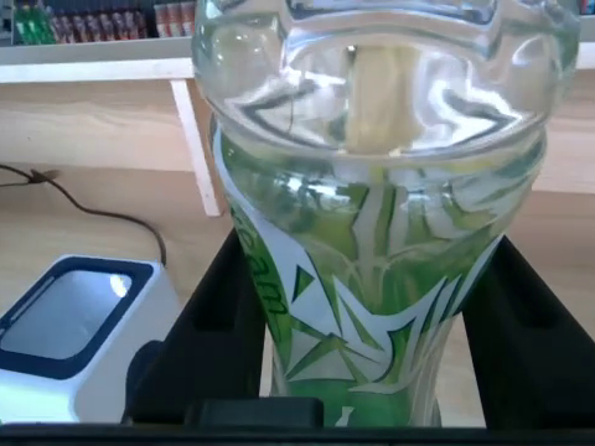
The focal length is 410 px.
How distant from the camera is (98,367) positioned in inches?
9.61

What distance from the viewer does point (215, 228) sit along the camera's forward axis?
460 mm

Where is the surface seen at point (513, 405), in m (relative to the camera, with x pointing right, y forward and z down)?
(0.040, 0.071, 0.034)

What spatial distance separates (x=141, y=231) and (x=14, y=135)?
378 millimetres

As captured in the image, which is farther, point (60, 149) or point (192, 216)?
point (60, 149)

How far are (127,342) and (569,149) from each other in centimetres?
42.8

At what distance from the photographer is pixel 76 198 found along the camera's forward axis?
0.562 metres

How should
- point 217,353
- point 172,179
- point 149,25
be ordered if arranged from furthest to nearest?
point 149,25 → point 172,179 → point 217,353

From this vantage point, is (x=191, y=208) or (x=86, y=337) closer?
(x=86, y=337)

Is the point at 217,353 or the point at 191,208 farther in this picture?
the point at 191,208

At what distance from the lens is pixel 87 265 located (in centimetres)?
30.8

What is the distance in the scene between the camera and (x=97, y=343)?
25.2cm

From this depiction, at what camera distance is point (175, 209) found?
1.660 ft

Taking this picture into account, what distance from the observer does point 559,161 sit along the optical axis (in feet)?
1.313

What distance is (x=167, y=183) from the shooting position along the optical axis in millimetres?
564

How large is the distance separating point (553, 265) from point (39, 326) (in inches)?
15.38

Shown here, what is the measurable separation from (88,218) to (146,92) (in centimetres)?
17.2

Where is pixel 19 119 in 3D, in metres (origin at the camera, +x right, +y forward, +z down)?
(-0.420, 0.654, -0.157)

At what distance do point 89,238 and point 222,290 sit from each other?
42.4cm

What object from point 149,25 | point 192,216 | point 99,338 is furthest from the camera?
point 149,25

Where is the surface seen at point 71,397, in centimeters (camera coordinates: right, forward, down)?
(-12.1, 22.9, 9.4)

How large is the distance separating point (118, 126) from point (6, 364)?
407mm

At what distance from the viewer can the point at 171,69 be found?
0.408 metres
